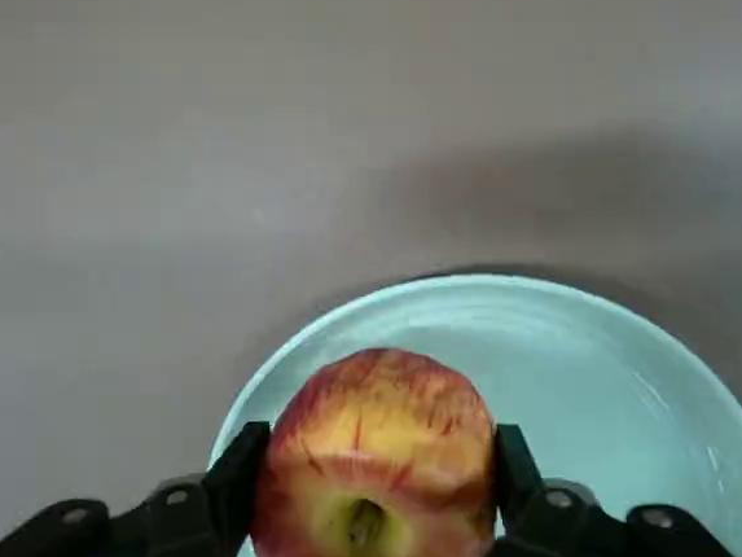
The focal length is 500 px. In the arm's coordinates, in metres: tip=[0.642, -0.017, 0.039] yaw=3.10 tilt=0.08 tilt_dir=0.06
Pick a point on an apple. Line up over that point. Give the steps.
Apple: at (374, 466)
Going straight down, the gripper lands at: (384, 440)
Error right in the picture ~ 0.004 m
Error up in the picture ~ 0.013 m (measured in the arm's xy plane; from this camera angle, the point appears below the landing spot)
Picture right, in the arm's axes = (cos(yaw), sin(yaw)) = (cos(3.10), sin(3.10)) = (-0.999, 0.042)
Picture up, in the arm's axes = (-sin(yaw), cos(yaw)) = (-0.042, -0.999)
Move = error right * picture right + error up * picture up = 0.004 * (-0.999, 0.042) + 0.013 * (-0.042, -0.999) = (-0.005, -0.013) m
New position = tip + move = (0.642, -0.017) + (-0.005, -0.013) = (0.637, -0.030) m
Length of the move = sqrt((-0.005)**2 + (-0.013)**2) = 0.014 m
Lined up to begin with (within 0.02 m)? 0.014 < 0.02, so yes
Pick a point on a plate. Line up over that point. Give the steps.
Plate: at (615, 399)
Going straight down, the gripper lands at: (384, 440)
Error right in the picture ~ 0.078 m
Error up in the picture ~ 0.005 m
Picture right, in the arm's axes = (cos(yaw), sin(yaw)) = (cos(3.10), sin(3.10)) = (-0.999, 0.042)
Picture up, in the arm's axes = (-sin(yaw), cos(yaw)) = (-0.042, -0.999)
Move = error right * picture right + error up * picture up = 0.078 * (-0.999, 0.042) + 0.005 * (-0.042, -0.999) = (-0.078, -0.002) m
New position = tip + move = (0.642, -0.017) + (-0.078, -0.002) = (0.564, -0.019) m
Length of the move = sqrt((-0.078)**2 + (-0.002)**2) = 0.078 m
Lined up to begin with (within 0.02 m)? 0.078 >= 0.02, so no
